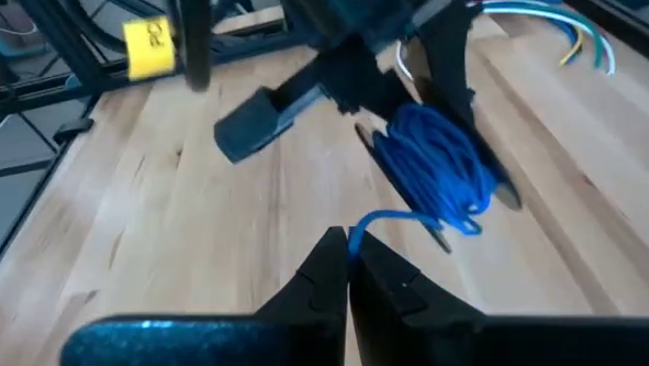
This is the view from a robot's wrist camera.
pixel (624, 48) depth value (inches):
15.7
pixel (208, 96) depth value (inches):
19.8
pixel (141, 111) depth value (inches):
20.2
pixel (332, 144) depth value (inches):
15.3
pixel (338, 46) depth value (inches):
6.2
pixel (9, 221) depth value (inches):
15.8
